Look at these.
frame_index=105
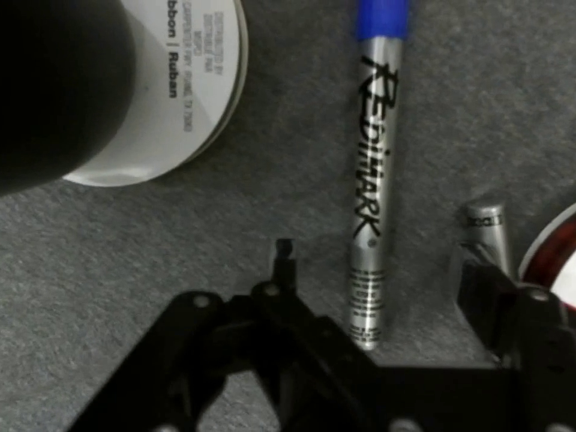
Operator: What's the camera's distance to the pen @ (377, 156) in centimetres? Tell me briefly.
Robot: Roughly 16.1 cm from the viewpoint.
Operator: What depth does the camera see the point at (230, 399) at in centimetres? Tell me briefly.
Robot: Maybe 20.6 cm.
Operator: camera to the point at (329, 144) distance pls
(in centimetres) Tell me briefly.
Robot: Somewhere near 17.5 cm.
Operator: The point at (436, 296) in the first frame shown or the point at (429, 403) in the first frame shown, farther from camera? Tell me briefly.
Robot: Probably the point at (436, 296) in the first frame shown.
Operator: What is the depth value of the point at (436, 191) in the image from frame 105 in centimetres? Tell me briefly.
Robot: I'd say 17.6 cm.
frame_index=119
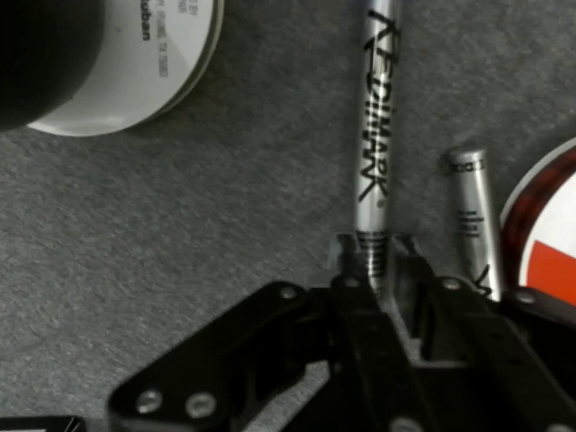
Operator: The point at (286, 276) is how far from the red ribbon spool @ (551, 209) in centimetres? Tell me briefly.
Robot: My estimate is 10.7 cm.
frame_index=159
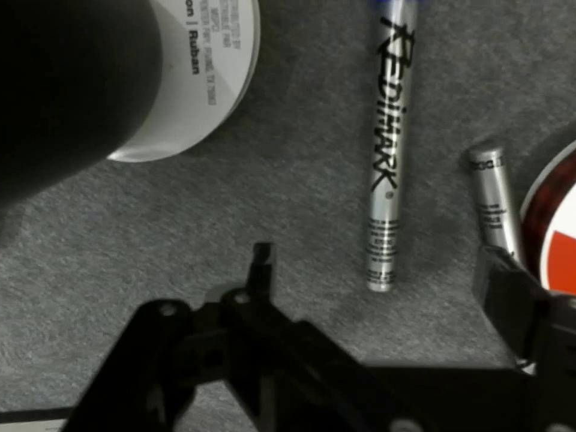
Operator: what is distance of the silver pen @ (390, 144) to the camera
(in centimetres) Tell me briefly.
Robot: 18.0 cm, roughly.
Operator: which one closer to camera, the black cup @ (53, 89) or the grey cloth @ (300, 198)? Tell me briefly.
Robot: The black cup.
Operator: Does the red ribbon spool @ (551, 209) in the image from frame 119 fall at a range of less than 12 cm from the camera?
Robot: no
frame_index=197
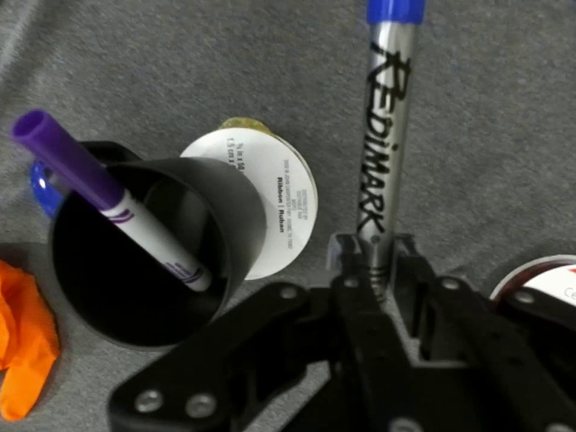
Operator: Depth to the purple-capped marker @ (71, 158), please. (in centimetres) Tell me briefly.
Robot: Looks like 16.2 cm.
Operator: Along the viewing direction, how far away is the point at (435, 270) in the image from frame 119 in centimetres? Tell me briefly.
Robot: About 19.1 cm from the camera.
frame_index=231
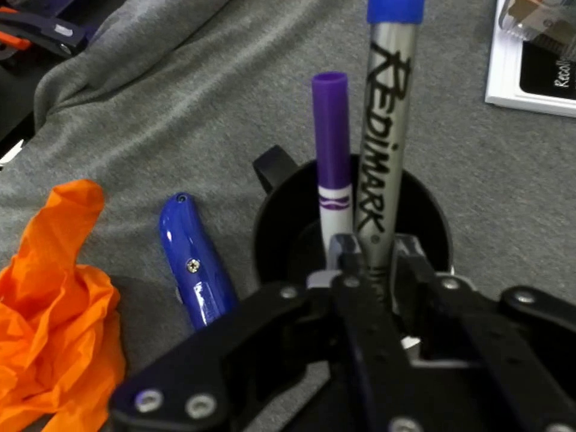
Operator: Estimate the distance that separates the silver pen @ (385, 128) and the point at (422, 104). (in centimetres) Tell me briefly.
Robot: Just about 21.1 cm.
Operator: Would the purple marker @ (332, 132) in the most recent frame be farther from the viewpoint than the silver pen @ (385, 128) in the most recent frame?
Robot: yes
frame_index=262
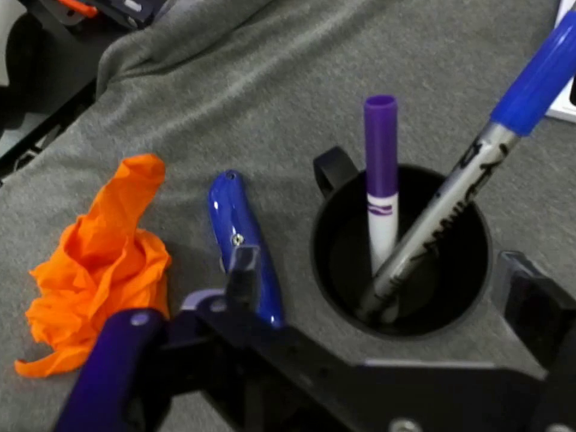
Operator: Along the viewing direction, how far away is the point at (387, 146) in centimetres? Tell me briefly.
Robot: Close to 19.0 cm.
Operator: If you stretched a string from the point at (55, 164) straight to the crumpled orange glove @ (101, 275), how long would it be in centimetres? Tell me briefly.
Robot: Somewhere around 13.2 cm.
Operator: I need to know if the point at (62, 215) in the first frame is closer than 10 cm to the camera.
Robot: no
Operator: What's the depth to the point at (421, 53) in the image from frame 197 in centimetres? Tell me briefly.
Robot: Roughly 28.0 cm from the viewpoint.
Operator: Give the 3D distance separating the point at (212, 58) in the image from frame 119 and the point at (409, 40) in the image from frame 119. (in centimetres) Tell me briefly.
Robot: Close to 7.5 cm.
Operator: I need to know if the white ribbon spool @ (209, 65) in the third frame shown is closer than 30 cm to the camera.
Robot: yes
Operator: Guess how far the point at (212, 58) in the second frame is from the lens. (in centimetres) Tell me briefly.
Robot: Depth: 16.9 cm.
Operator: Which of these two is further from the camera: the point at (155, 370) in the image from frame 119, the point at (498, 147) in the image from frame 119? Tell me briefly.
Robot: My answer is the point at (498, 147) in the image from frame 119.
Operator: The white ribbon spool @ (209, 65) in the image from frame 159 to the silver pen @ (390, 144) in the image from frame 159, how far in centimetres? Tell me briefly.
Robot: roughly 7.7 cm
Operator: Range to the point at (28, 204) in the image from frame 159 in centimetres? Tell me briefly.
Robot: The depth is 20.8 cm.
